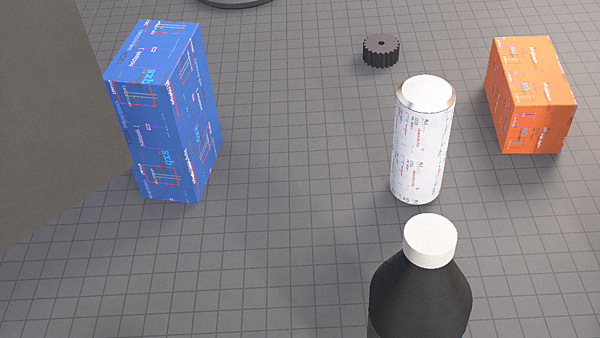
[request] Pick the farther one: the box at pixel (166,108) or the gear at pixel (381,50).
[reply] The more distant is the gear.
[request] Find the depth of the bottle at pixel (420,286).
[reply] Roughly 13.9 inches from the viewpoint.
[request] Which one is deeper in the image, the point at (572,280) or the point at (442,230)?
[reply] I'd go with the point at (572,280).
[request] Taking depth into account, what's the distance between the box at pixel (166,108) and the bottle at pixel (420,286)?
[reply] Straight line: 11.8 inches.
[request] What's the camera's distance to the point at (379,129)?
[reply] It's roughly 28.0 inches from the lens.
